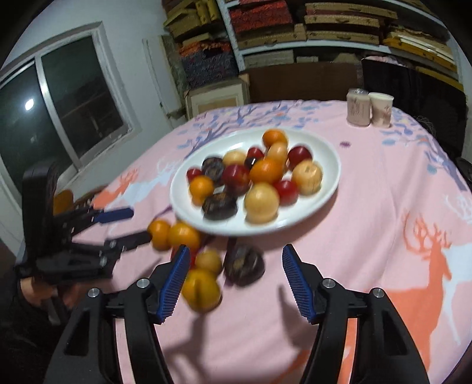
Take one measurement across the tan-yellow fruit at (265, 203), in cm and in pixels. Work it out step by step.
Real size ≈ 3.9 cm
Opposite edges: (244, 203), (279, 203)
Size in pixels = 279 - 244 = 35 px
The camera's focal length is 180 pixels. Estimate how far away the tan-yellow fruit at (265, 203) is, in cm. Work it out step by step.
Distance = focal length * real size / size in pixels = 180 * 3.9 / 35 = 20.1 cm
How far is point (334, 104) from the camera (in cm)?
49.0
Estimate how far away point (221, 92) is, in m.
1.31
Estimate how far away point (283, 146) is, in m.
0.26
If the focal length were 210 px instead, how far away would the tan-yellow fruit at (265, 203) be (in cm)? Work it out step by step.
Distance = focal length * real size / size in pixels = 210 * 3.9 / 35 = 23.4 cm
